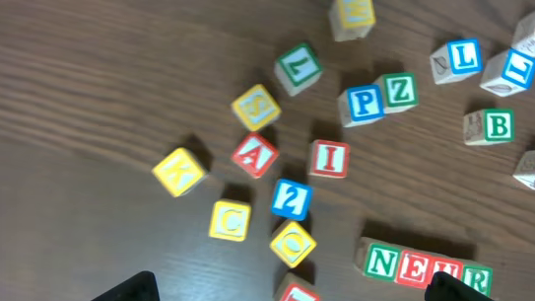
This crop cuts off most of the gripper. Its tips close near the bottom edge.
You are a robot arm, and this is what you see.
- approach-axis distance from the fingertips to the yellow block at column 179, row 172 (millimetres): 166
- the blue-lettered cube at column 361, row 103 side relative to gripper (left/right): right
- the yellow block at column 179, row 172 left or right of hand: left
- estimated depth of the blue-lettered cube at column 361, row 103 (millimetres): 279
